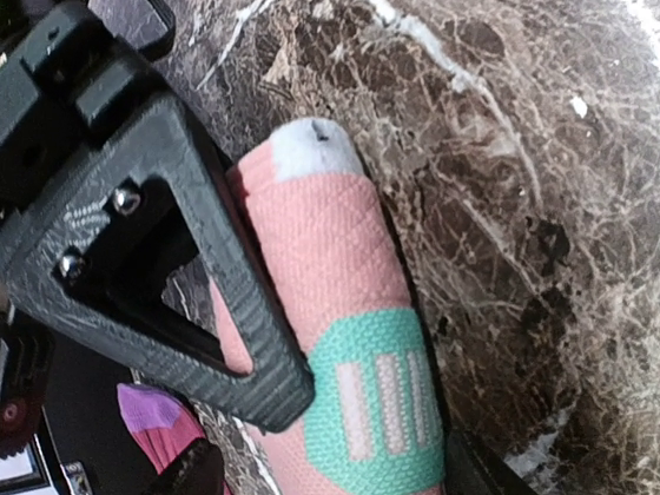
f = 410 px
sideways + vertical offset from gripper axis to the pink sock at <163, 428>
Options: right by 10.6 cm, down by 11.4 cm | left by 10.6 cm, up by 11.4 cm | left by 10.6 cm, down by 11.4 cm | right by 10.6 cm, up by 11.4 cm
left by 10.6 cm, down by 11.4 cm
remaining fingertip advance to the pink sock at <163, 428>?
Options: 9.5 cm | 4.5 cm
9.5 cm
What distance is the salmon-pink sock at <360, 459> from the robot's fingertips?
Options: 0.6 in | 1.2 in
0.6 in
